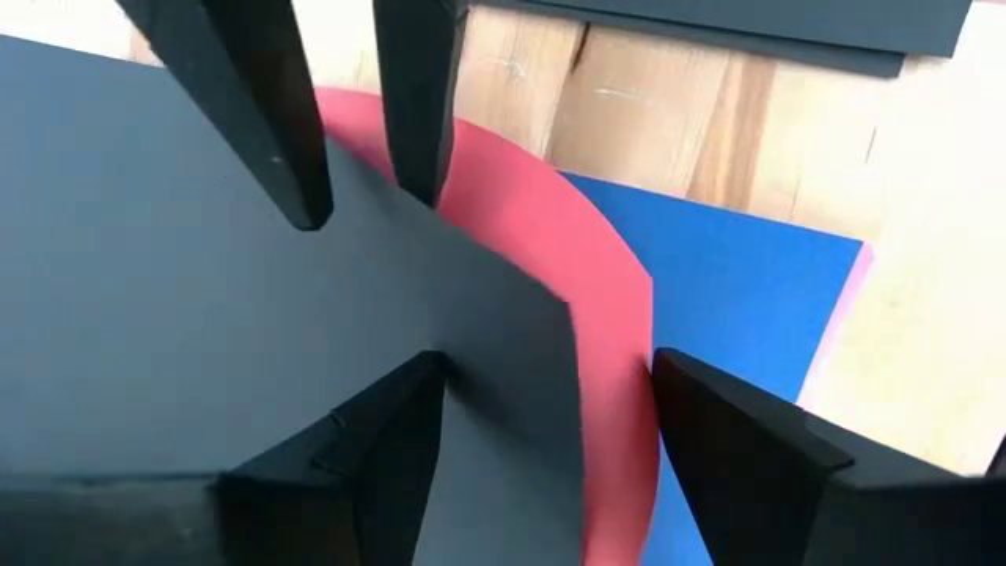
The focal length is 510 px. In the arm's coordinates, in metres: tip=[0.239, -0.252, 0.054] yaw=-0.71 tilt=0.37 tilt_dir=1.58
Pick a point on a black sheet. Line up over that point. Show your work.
Black sheet: pixel (142, 354)
Going straight down, the gripper lands at: (580, 336)
Gap right in the picture: about -0.179 m
Gap up in the picture: about -0.016 m
Picture right, in the arm's axes = (cos(yaw), sin(yaw)) = (cos(-0.71), sin(-0.71)) = (0.758, -0.652)
Picture up, in the arm's axes = (-sin(yaw), cos(yaw)) = (0.652, 0.758)
Move = gap right * picture right + gap up * picture up = -0.179 * (0.758, -0.652) + (-0.016) * (0.652, 0.758) = (-0.146, 0.105) m
Goal = tip + move = (0.239, -0.252) + (-0.146, 0.105) = (0.093, -0.147) m
Distance to move = sqrt((-0.146)^2 + 0.105^2) = 0.180 m
Lined up already (within 0.02 m)? 0.180 >= 0.02, so no
